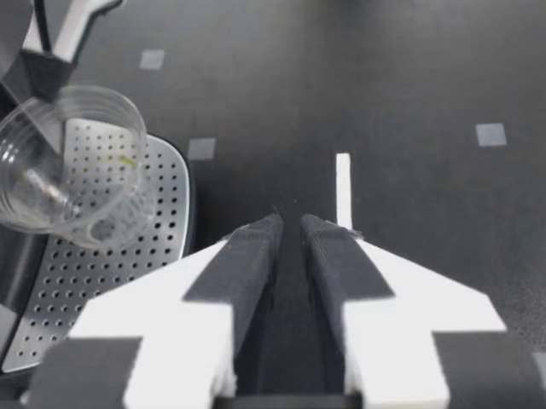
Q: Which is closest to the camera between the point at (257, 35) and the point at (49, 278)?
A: point at (49, 278)
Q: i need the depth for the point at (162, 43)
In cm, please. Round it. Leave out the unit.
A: 48
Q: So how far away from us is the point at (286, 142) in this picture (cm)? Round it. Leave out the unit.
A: 42
